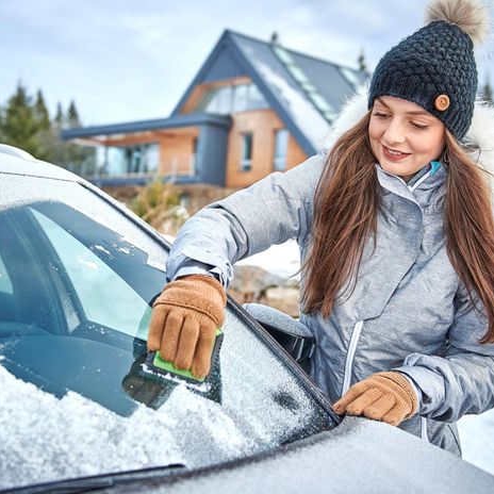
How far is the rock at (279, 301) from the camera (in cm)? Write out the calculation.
Endpoints: (259, 299), (299, 315)
Real size ≈ 37.3 cm
Size in the image = √((299 − 259)² + (315 − 299)²) = 43 px
Focal length ≈ 620 px
Depth = focal length × real size / size in the image = 620 × 37.3 / 43 = 537.8 cm
